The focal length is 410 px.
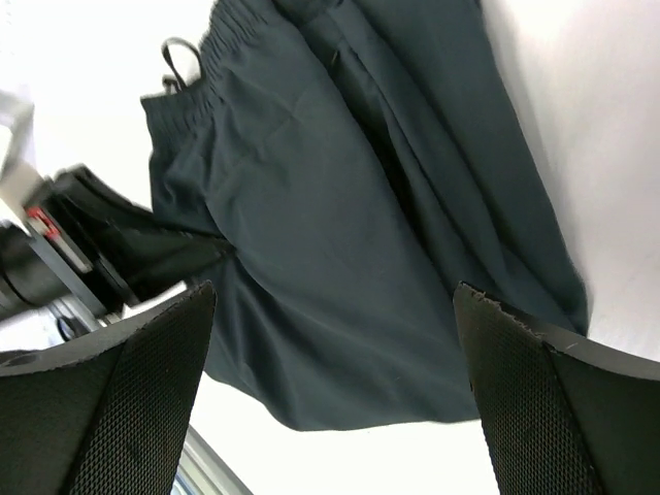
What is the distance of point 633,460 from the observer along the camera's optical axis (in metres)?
0.06

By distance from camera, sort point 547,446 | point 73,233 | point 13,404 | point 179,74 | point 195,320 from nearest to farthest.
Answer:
point 13,404
point 547,446
point 195,320
point 73,233
point 179,74

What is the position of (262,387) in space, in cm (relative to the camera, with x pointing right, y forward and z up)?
(-5.2, 30.0, -10.3)

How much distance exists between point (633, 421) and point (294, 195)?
212mm

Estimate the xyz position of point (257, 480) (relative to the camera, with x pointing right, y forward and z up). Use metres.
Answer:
(-0.070, 0.373, -0.218)

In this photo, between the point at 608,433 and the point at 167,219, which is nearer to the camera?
the point at 608,433

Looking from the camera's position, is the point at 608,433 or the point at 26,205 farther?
the point at 26,205

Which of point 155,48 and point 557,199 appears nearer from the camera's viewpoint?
point 557,199

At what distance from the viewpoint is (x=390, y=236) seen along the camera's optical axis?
0.22m

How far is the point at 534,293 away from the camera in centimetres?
19.6

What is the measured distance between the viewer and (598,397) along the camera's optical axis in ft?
0.22

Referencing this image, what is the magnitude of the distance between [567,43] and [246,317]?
260 mm

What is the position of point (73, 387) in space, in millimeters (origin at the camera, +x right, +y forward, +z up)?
(-47, 71, -25)

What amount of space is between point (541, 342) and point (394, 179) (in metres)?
0.15

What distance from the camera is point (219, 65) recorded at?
0.28 meters

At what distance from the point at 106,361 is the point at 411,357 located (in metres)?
0.18

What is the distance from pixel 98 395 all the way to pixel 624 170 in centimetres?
20.7

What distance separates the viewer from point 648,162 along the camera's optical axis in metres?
0.16

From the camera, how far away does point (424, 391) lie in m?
0.24

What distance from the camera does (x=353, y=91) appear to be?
22.5cm

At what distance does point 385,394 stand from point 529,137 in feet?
0.56

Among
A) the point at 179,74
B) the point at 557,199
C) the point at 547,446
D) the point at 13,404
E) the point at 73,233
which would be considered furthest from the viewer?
the point at 179,74

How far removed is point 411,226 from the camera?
0.721 ft
